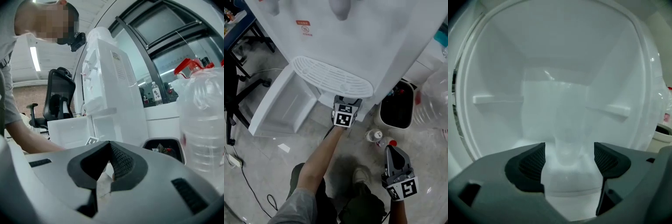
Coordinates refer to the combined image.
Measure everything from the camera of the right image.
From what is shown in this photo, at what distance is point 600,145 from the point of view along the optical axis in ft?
0.210

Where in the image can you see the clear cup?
(567, 131)

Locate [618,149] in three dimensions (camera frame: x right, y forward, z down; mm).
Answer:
(56, 44, 39)

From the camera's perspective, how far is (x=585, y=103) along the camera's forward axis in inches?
7.88

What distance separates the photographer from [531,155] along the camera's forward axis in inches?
2.43

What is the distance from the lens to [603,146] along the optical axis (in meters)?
0.058

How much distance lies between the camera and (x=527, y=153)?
60 mm

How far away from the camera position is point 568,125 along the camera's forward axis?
0.692 feet

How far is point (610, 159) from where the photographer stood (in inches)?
1.59

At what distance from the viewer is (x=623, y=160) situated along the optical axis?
0.029 m

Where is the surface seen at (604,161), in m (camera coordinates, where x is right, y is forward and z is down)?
(0.044, 0.049, 0.052)
